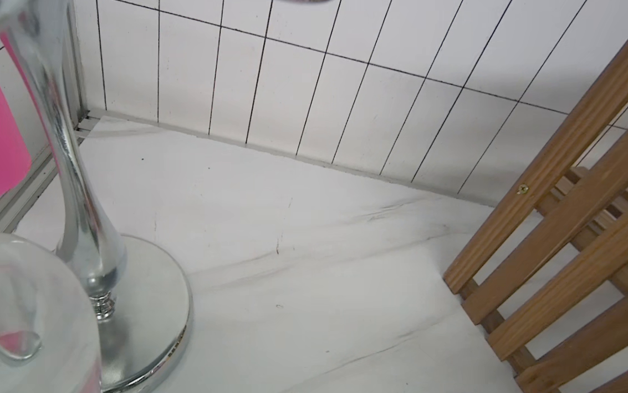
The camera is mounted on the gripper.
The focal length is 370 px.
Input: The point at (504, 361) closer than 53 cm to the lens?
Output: yep
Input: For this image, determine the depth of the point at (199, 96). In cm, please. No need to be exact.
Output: The camera sees the point at (199, 96) at a depth of 46 cm.
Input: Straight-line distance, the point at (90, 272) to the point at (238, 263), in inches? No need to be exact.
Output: Straight-line distance, the point at (90, 272) to the point at (238, 263): 6 in.
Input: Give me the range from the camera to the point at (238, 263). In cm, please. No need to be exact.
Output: The point at (238, 263) sits 37 cm from the camera.
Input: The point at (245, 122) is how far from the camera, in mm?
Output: From the viewpoint of this photo, the point at (245, 122) is 490 mm away.
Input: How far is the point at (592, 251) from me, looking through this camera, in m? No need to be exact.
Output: From the viewpoint of this photo, the point at (592, 251) is 0.31 m away.
